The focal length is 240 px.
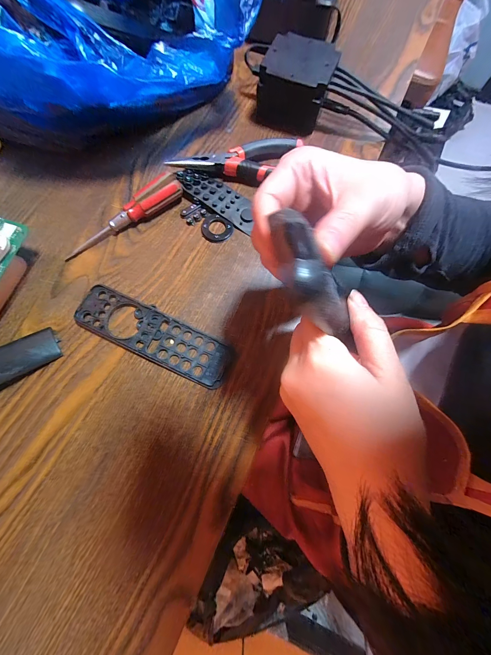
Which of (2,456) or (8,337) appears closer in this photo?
(2,456)

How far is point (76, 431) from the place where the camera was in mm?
208

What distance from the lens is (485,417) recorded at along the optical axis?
23.0 centimetres

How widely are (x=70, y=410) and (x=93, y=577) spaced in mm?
123

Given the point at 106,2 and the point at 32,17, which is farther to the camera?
the point at 106,2

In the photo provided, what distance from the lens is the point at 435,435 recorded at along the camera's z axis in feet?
0.573

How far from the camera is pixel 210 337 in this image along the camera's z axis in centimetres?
23.2

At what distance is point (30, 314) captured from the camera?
0.236 meters

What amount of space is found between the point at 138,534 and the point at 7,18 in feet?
1.439

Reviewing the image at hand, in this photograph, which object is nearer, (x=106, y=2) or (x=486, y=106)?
(x=106, y=2)

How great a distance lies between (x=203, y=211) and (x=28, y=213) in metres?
0.190

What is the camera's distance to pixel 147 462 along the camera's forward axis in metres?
0.205

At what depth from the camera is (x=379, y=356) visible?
0.128 meters

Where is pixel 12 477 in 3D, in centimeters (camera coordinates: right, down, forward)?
(-18.8, 12.0, 19.7)

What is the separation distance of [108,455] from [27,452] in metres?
0.067

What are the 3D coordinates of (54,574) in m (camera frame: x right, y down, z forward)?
(-0.139, 0.180, 0.178)

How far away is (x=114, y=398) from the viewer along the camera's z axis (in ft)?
0.714

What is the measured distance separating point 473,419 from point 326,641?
927 mm

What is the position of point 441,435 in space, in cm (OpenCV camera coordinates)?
(13.9, 7.7, 17.3)

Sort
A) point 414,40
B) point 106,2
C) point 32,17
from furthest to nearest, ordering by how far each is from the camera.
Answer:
1. point 414,40
2. point 106,2
3. point 32,17

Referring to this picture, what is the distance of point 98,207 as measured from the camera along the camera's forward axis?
270 mm

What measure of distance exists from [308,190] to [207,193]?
0.166 m

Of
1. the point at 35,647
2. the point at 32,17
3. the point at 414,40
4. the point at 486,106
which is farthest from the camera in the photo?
the point at 486,106
